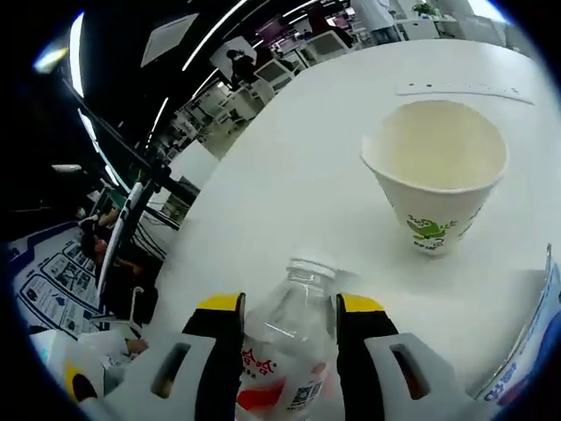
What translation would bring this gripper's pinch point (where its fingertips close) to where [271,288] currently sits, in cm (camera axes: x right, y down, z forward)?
(-2.8, 1.6, 3.6)

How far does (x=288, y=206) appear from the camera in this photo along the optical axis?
0.697ft

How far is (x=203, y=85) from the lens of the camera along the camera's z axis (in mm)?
3999

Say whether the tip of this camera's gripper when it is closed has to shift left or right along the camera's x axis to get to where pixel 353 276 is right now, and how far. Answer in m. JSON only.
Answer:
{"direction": "right", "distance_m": 0.037}

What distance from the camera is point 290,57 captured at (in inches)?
94.92

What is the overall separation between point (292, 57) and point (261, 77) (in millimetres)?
863

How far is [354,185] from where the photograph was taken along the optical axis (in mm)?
175

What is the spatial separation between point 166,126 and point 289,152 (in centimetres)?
590.7

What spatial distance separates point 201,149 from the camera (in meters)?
1.69

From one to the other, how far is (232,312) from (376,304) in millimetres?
76

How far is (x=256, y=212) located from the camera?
0.24 m

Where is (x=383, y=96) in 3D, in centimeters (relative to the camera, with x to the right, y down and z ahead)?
(15.7, -19.4, 23.2)

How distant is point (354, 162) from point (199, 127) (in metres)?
5.71

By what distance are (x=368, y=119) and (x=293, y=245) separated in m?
0.20

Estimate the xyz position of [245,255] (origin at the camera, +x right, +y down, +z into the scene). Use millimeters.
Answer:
(-50, 50, 209)

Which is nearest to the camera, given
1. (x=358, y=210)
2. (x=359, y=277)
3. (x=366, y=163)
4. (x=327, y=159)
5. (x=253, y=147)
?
(x=366, y=163)

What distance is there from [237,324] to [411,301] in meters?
0.11

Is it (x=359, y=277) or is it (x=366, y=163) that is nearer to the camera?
(x=366, y=163)

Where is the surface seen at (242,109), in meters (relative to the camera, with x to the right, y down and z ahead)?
(-1.086, -2.422, 3.737)

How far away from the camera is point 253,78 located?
2525 mm

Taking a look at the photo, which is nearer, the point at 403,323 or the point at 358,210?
the point at 403,323

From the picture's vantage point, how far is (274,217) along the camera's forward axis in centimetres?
21.6

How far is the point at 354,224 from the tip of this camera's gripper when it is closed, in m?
0.07

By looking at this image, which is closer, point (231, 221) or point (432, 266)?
point (432, 266)

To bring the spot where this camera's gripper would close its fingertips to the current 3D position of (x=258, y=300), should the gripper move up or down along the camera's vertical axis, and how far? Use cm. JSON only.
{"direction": "down", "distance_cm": 2.9}

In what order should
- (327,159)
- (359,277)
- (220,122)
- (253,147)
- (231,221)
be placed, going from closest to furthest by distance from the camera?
(359,277) → (327,159) → (231,221) → (253,147) → (220,122)

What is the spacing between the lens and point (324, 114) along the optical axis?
29.8 cm
